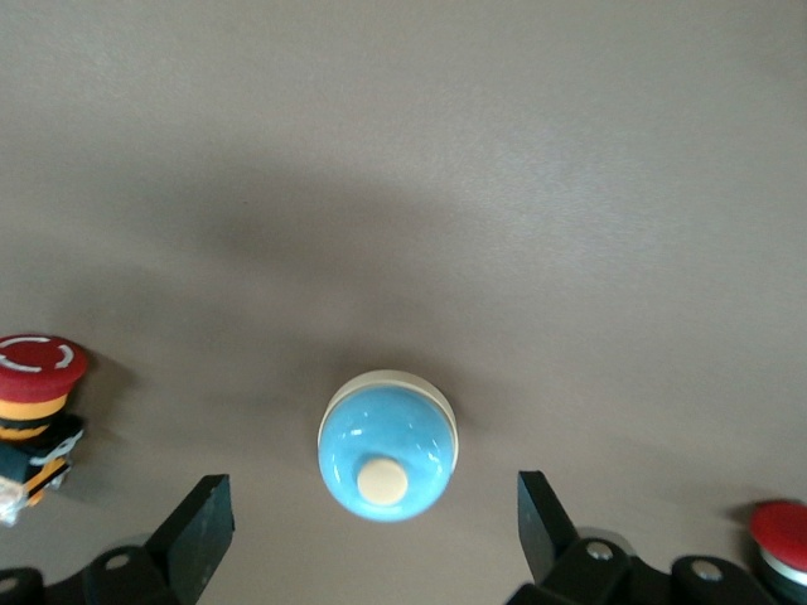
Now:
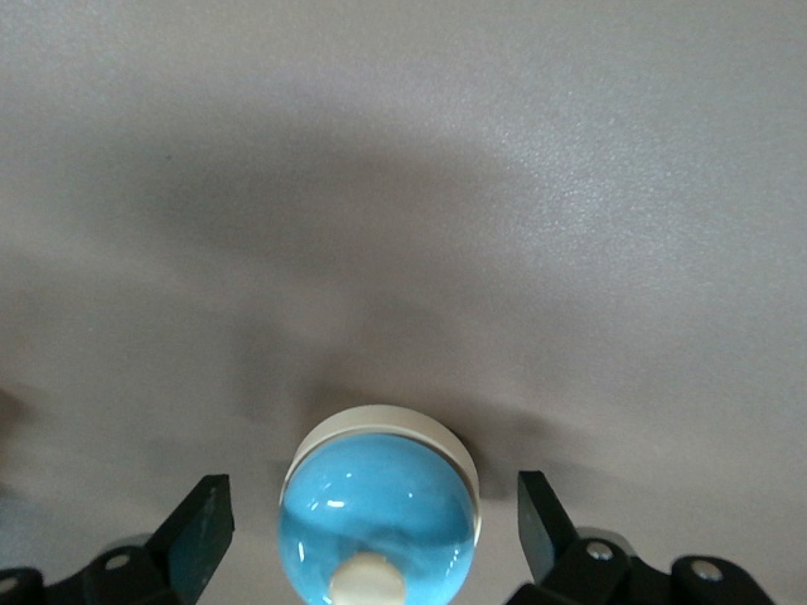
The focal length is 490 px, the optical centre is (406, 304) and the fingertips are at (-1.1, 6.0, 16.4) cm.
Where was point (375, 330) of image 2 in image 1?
[382, 316]
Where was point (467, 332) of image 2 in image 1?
[445, 317]
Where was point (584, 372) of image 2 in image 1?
[526, 344]
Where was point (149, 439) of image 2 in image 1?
[222, 396]
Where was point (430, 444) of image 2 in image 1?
[422, 393]
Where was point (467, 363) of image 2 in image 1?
[446, 338]
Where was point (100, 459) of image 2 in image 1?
[187, 413]
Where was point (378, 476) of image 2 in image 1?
[387, 413]
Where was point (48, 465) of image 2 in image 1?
[150, 419]
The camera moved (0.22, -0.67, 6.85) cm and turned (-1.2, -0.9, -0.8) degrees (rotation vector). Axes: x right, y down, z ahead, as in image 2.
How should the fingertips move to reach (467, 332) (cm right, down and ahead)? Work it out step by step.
Same point in image 1: (445, 317)
Lens distortion: small
With the camera's turn undone = (445, 317) rotated by (1.2, 0.9, 0.8) degrees = (453, 307)
Parallax in y = 307 - 332 = -25 px
Pixels from centre = 307 - 304 = 3 px
Depth = (focal length * move down - pixels from centre * move ahead) / parallax = (490 * (-0.67) - 3 * 6.85) / (-25) = (-328.3 - 20.55) / (-25) = -348.85 / (-25) = 14.0 cm
Right of the camera = (x - centre x) * depth / focal length = (467 - 406) * 14.0 / 490 = 1.7 cm
Down from the camera = (y - centre y) * depth / focal length = (332 - 304) * 14.0 / 490 = 0.8 cm
Offset = (right, down, depth) - fingertips = (1.7, 0.8, 14.0) - (-1.1, 6.0, 16.4) = (2.8, -5.2, -2.4) cm
Would the fingertips close on that exact spot? no
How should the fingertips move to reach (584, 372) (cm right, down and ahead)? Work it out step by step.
Same point in image 1: (526, 344)
Lens distortion: small
With the camera's turn undone = (526, 344) rotated by (1.2, 0.9, 0.8) degrees = (533, 336)
Parallax in x = 533 - 584 = -51 px
Pixels from centre = 533 - 406 = 127 px
Depth = (focal length * move right - pixels from centre * move ahead) / parallax = (490 * 0.22 - 127 * 6.85) / (-51) = (107.8 - 869.95) / (-51) = -762.15 / (-51) = 14.9 cm
Right of the camera = (x - centre x) * depth / focal length = (584 - 406) * 14.9 / 490 = 5.4 cm
Down from the camera = (y - centre y) * depth / focal length = (372 - 304) * 14.9 / 490 = 2.1 cm
Offset = (right, down, depth) - fingertips = (5.4, 2.1, 14.9) - (-1.1, 6.0, 16.4) = (6.5, -3.9, -1.5) cm
Would the fingertips close on that exact spot? no
